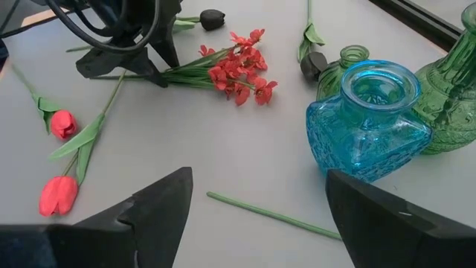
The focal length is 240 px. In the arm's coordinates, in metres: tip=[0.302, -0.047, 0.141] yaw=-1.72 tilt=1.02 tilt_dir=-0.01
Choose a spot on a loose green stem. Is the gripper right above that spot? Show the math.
Loose green stem: pixel (271, 216)
Spot straight below the gripper: (286, 248)
Error right in the picture ≈ -0.012 m
Error up in the picture ≈ 0.031 m
Picture right, in the arm's axes = (cos(yaw), sin(yaw)) = (cos(-1.72), sin(-1.72)) = (-0.149, -0.989)
Picture up, in the arm's axes = (-sin(yaw), cos(yaw)) = (0.989, -0.149)
Move = error right × picture right + error up × picture up = -0.012 × (-0.149, -0.989) + 0.031 × (0.989, -0.149) = (0.032, 0.007) m
New position = tip + move = (0.302, -0.047) + (0.032, 0.007) = (0.334, -0.040) m
Distance to move = √(0.032² + 0.007²) = 0.033 m
Lined up (within 0.02 m)? 0.033 ≥ 0.02, so no
